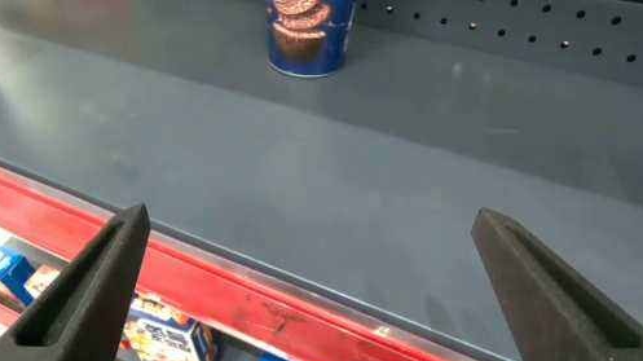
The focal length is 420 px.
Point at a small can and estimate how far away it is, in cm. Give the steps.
Pixel: (309, 23)
Edge pixels: (268, 38), (347, 38)
Span in pixels = 347 - 268 = 79 px
Physical span ≈ 6.3 cm
Depth = focal length × physical span / span in pixels = 420 × 6.3 / 79 = 33.5 cm
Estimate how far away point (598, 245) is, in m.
0.25
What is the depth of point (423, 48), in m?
0.38
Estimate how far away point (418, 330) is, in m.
0.21
